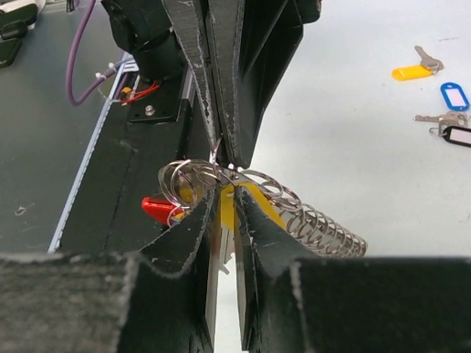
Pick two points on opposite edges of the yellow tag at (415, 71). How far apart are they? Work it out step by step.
Actual span: about 4.5 cm
Opposite edges: (392, 75), (429, 70)
Span in pixels = sqrt((429 - 392)^2 + (75 - 70)^2) = 37 px
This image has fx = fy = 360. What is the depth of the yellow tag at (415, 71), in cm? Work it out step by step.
Distance from the camera = focal length * actual span / span in pixels = 360 * 4.5 / 37 = 43.8 cm
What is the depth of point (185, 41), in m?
0.142
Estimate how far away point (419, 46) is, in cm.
47.3
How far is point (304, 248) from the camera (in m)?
0.084
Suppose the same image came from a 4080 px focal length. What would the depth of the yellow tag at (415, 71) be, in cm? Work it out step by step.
Distance from the camera = focal length * actual span / span in pixels = 4080 * 4.5 / 37 = 496.2 cm
